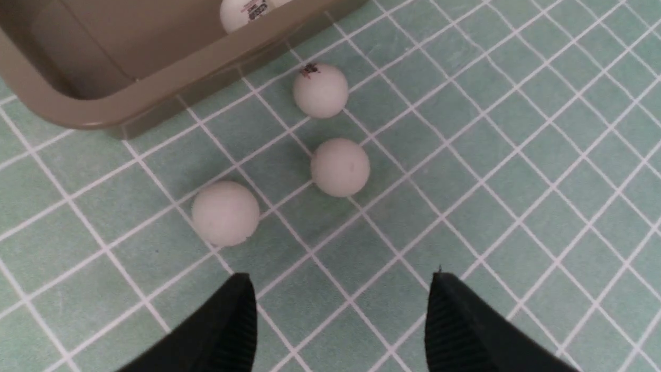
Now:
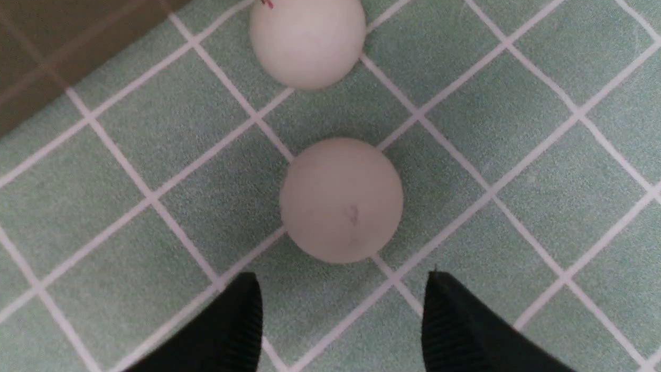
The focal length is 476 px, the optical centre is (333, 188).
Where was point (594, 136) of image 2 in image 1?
[454, 154]
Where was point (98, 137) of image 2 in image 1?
[205, 132]
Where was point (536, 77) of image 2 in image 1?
[427, 124]
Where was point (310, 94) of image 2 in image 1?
[316, 122]
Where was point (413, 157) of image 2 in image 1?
[368, 157]
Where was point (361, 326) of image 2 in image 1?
[346, 233]
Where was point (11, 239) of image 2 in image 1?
[161, 180]
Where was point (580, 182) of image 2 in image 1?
[448, 174]
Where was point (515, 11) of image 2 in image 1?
[416, 92]
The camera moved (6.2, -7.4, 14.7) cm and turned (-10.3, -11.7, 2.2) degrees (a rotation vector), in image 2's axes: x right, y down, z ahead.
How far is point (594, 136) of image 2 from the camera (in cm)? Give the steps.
Match in image 1: (454, 154)
Lens distortion: small
Corrected for the turn = (454, 154) rotated by (10.3, 11.7, -2.2) degrees = (568, 52)
Parallax in y = 52 − 136 = -84 px
Pixels from centre = 52 − 188 = -136 px
Depth = (focal length × move down − pixels from centre × move ahead) ÷ parallax = (476 × (-7.4) − (-136) × 14.7) ÷ (-84) = (-3522.4 − (-1999.2)) ÷ (-84) = -1523.2 ÷ (-84) = 18.1 cm
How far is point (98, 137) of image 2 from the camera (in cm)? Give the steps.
Match in image 1: (205, 132)
Lens distortion: small
Corrected for the turn = (205, 132) rotated by (10.3, 11.7, -2.2) degrees = (299, 49)
Parallax in x = 299 − 98 = 201 px
Pixels from centre = 299 − 333 = -34 px
Depth = (focal length × move right − pixels from centre × move ahead) ÷ parallax = (476 × 6.2 − (-34) × 14.7) ÷ 201 = (2951.2 − (-499.8)) ÷ 201 = 3451 ÷ 201 = 17.2 cm
